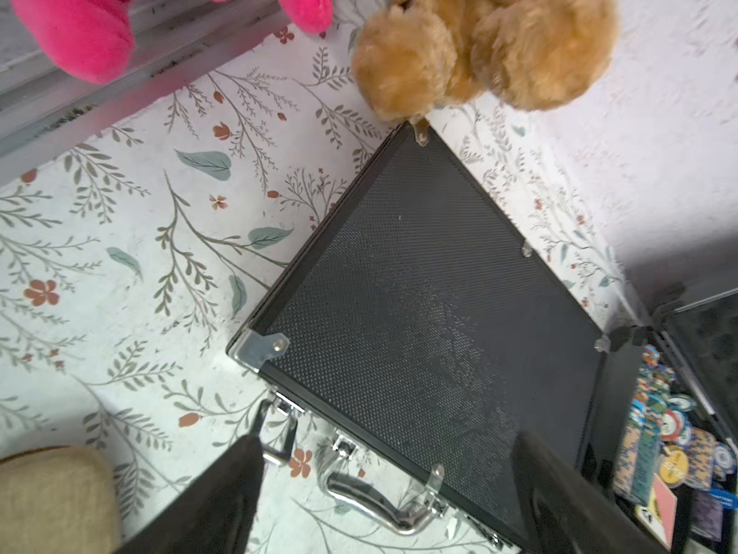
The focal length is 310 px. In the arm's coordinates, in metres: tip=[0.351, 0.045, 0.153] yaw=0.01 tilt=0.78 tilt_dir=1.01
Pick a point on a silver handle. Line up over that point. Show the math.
Silver handle: at (372, 504)
Spot straight below the gripper: (320, 396)
Offset right in the picture ≈ 0.057 m
Offset up in the picture ≈ -0.089 m
Picture right, in the arm's axes = (cos(yaw), sin(yaw)) = (cos(0.01), sin(0.01)) = (1.000, 0.010)
Picture up, in the arm's axes = (-sin(yaw), cos(yaw)) = (-0.010, 1.000)
Move = offset right × picture right + offset up × picture up = 0.057 × (1.000, 0.010) + (-0.089) × (-0.010, 1.000) = (0.058, -0.088) m
Goal = tip + move = (0.351, 0.045) + (0.058, -0.088) = (0.409, -0.043) m
Distance to move = √(0.058² + (-0.088)²) = 0.105 m
Lined up to begin with (within 0.02 m)? 0.105 ≥ 0.02, so no
